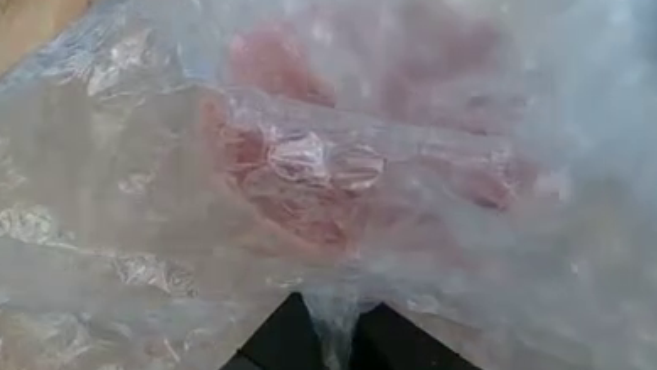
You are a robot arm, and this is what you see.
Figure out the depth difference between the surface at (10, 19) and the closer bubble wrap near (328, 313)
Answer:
About 0.213 m
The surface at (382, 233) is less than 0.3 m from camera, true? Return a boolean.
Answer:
True
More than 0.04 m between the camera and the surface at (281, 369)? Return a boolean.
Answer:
True
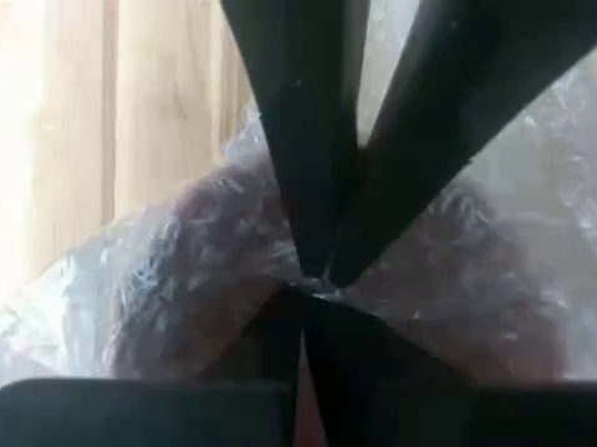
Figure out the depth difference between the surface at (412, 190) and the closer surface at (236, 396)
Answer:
About 0.037 m
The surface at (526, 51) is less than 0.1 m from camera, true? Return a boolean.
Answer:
True
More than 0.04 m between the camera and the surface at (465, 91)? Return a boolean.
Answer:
True
